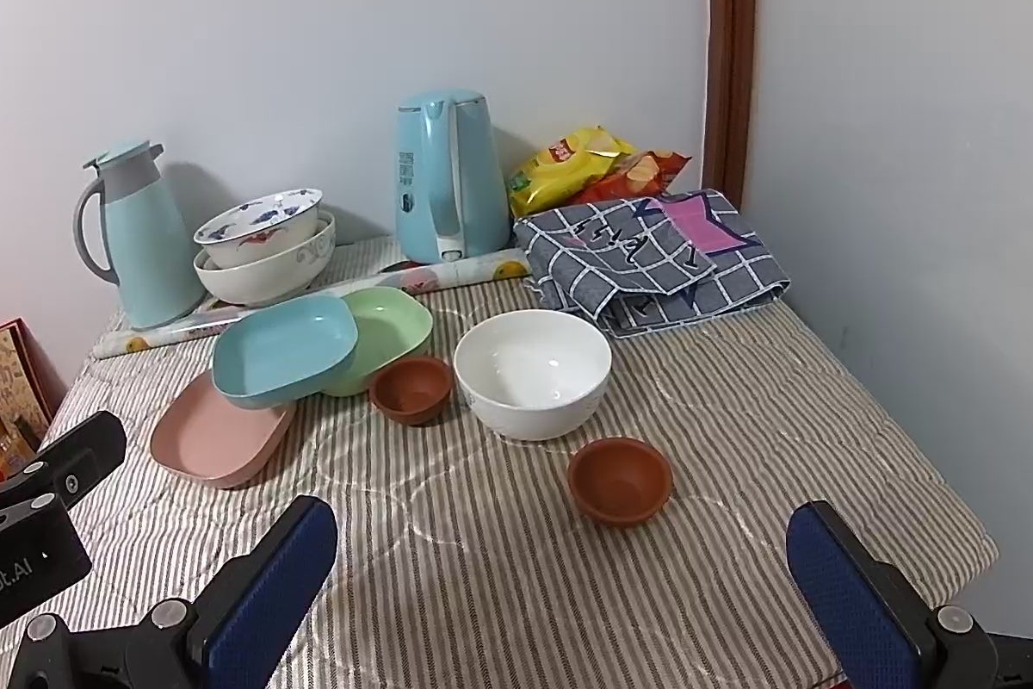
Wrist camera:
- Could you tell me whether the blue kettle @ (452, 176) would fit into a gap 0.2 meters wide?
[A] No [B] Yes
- [B]
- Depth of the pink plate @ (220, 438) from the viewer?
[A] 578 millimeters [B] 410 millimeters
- [B]
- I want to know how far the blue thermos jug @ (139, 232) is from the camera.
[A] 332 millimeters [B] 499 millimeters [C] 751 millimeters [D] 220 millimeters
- [B]
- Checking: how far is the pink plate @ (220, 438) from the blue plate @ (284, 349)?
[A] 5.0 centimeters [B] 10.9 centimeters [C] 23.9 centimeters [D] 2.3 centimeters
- [B]
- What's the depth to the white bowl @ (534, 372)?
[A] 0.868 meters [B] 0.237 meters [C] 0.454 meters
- [C]
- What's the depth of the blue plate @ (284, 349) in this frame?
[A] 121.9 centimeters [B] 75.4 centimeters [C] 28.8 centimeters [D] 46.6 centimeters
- [D]
